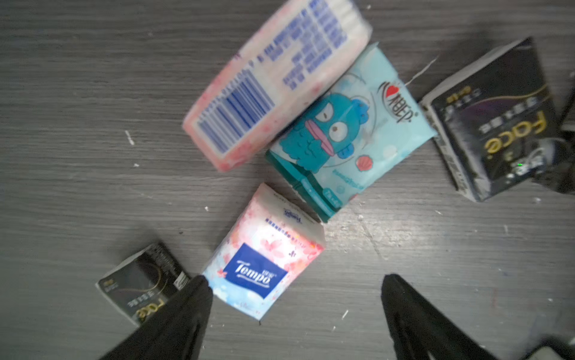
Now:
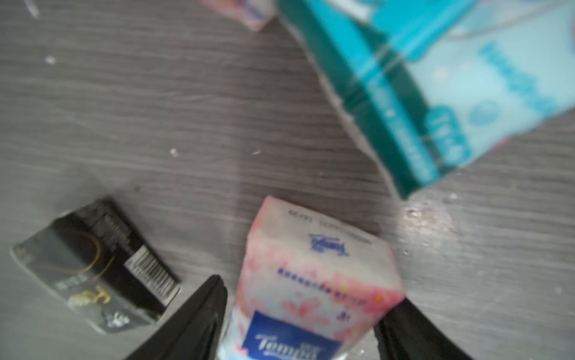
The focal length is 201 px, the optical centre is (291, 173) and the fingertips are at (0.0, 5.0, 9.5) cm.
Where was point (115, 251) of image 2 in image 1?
[168, 275]
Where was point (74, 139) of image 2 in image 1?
[143, 206]
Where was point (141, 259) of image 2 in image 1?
[182, 280]
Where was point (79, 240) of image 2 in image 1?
[150, 269]
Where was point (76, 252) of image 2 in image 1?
[149, 277]
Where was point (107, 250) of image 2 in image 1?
[164, 275]
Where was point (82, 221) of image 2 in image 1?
[149, 257]
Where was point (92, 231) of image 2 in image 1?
[155, 263]
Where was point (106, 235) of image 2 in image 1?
[162, 265]
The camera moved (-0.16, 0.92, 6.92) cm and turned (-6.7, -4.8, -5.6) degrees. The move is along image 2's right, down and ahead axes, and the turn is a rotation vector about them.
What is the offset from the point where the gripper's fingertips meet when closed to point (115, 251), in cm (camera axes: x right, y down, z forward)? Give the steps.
Match in image 1: (168, 275)
Lens distortion: small
With the camera's turn undone = (168, 275) rotated by (6.7, 4.8, 5.6) degrees = (188, 233)
Parallax in x = 188 - 115 = 73 px
Pixels from centre = 188 - 291 = -103 px
Depth = (focal length * move right - pixels from centre * move ahead) / parallax = (201 * (-0.16) - (-103) * 6.92) / 73 = (-32.16 - (-712.76)) / 73 = 680.6 / 73 = 9.3 cm
Right of the camera ≈ -8.2 cm
Down from the camera ≈ 3.4 cm
Offset = (right, down, depth) - fingertips = (-8.2, 3.4, 9.3) - (0.0, 5.0, 9.5) = (-8.2, -1.6, -0.2) cm
Between the fingers? no
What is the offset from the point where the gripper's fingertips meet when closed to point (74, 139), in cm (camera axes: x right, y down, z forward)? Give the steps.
Match in image 1: (143, 206)
Lens distortion: small
With the camera's turn undone = (143, 206) rotated by (6.7, 4.8, 5.6) degrees = (167, 168)
Parallax in x = 167 - 74 = 93 px
Pixels from centre = 167 - 291 = -124 px
Depth = (focal length * move right - pixels from centre * move ahead) / parallax = (201 * (-0.16) - (-124) * 6.92) / 93 = (-32.16 - (-858.08)) / 93 = 825.92 / 93 = 8.9 cm
Right of the camera = (x - centre x) * depth / focal length = (74 - 291) * 8.9 / 201 = -9.6 cm
Down from the camera = (y - centre y) * depth / focal length = (139 - 173) * 8.9 / 201 = -1.5 cm
Offset = (right, down, depth) - fingertips = (-9.6, -1.5, 8.9) - (0.0, 5.0, 9.5) = (-9.6, -6.5, -0.6) cm
Between the fingers? no
